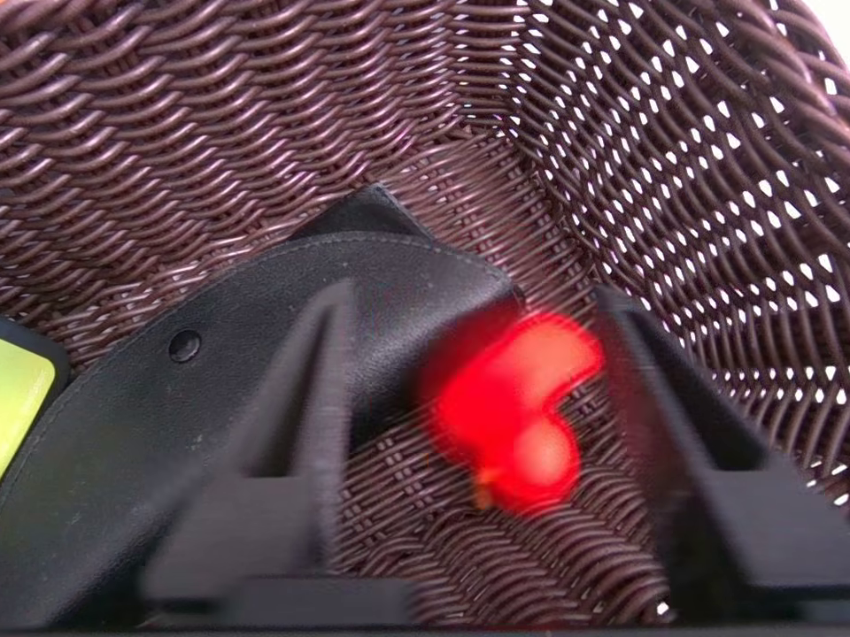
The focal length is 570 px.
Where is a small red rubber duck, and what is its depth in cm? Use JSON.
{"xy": [513, 411], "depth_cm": 16.5}
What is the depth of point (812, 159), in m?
0.130
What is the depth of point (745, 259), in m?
0.156
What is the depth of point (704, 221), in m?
0.163
